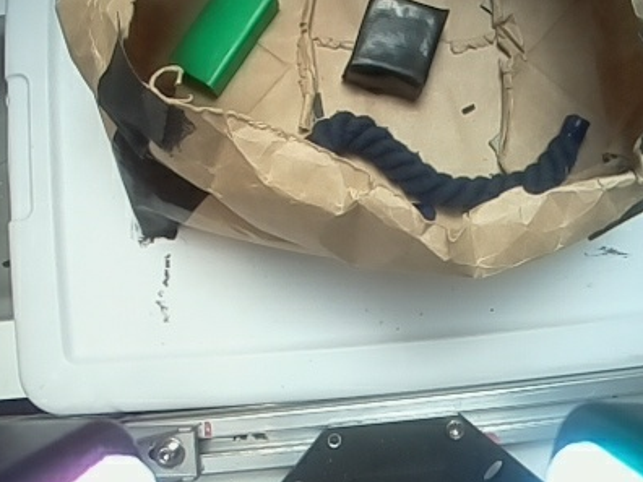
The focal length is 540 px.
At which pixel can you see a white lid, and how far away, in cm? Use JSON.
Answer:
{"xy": [409, 314], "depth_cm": 27.9}

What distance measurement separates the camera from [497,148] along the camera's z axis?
0.286m

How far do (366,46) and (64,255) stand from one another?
0.644ft

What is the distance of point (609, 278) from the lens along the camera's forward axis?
27.5cm

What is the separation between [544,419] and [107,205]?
10.24 inches

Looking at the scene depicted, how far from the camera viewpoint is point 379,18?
10.92 inches

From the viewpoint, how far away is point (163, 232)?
29.0 cm

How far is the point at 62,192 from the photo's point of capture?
0.970 feet

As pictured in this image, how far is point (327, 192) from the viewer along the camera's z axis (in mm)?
182

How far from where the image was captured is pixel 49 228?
294mm

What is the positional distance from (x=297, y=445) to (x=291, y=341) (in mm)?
54

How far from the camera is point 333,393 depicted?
0.276 m

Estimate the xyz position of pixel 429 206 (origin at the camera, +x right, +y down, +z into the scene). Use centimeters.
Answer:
(5.6, -1.8, 27.8)

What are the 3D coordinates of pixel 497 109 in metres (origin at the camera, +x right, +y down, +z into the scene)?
(0.095, -0.071, 0.289)

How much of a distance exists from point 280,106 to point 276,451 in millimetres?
183
